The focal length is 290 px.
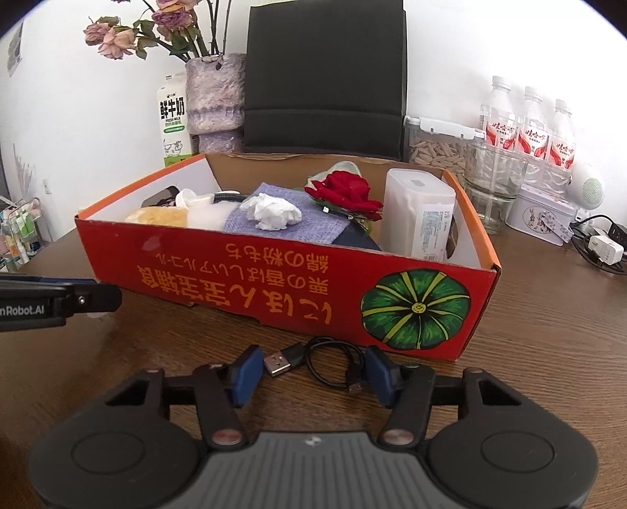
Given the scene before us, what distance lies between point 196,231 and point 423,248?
15.3 cm

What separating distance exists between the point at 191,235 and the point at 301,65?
0.356m

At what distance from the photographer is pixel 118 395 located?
0.216 ft

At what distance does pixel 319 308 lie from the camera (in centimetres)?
16.8

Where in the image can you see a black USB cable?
(314,362)

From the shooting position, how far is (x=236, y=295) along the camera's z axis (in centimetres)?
18.1

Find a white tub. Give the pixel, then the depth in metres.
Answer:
(417, 215), 0.187 metres

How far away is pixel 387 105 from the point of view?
0.337 meters

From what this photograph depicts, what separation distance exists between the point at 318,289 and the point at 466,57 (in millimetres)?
489

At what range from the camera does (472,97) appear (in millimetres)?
367

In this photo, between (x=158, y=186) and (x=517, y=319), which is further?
(x=158, y=186)

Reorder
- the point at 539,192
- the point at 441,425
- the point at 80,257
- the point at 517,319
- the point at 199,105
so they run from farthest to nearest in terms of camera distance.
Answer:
the point at 199,105, the point at 539,192, the point at 80,257, the point at 517,319, the point at 441,425

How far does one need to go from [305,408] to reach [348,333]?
0.053 meters

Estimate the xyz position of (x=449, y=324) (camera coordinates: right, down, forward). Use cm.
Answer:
(7.5, 2.3, 14.8)

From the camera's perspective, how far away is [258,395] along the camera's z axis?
15.1cm

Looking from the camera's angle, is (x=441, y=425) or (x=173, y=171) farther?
(x=173, y=171)

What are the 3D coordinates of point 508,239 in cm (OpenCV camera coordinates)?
(25.5, -5.6, 31.8)

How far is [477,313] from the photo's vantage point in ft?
0.458

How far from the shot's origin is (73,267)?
263mm
